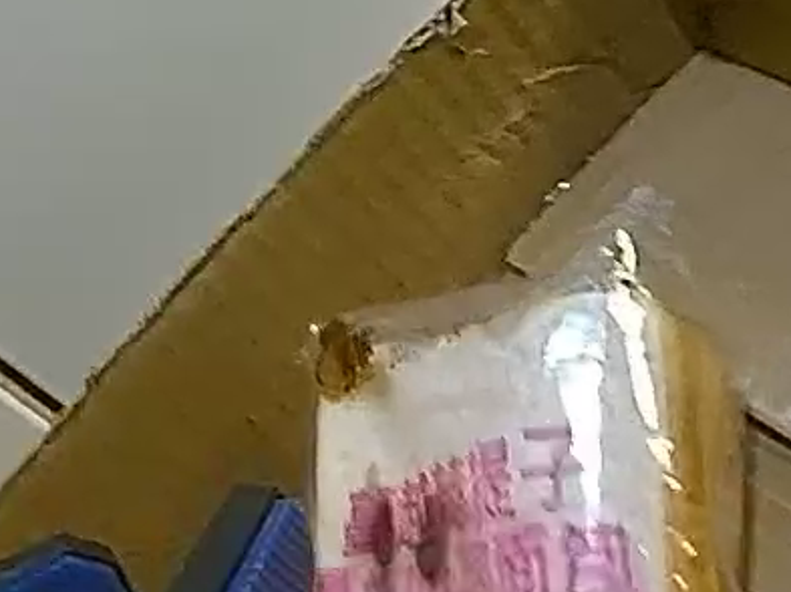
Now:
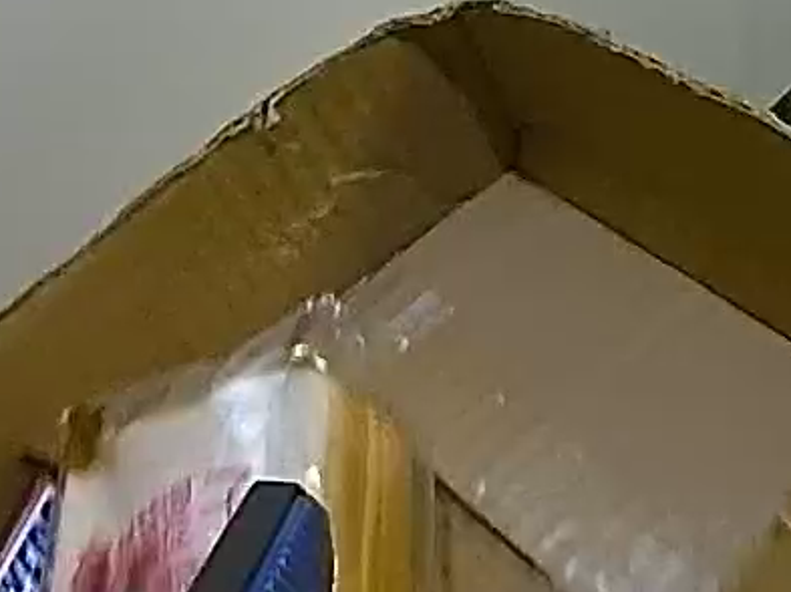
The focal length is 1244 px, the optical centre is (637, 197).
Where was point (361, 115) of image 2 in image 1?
[549, 10]
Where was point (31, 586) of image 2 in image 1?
hidden
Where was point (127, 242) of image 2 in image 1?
[324, 175]
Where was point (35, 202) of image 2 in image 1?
[205, 149]
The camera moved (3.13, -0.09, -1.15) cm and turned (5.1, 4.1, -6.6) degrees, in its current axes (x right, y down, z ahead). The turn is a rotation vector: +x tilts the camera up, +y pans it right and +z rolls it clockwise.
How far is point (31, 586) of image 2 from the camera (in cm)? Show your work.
Same point in image 1: hidden, so can't triangulate
Depth ≈ 24.3 cm
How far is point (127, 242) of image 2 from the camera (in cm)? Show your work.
Same point in image 1: (324, 175)
Lens distortion: too large to triangulate
Depth ≈ 27.7 cm
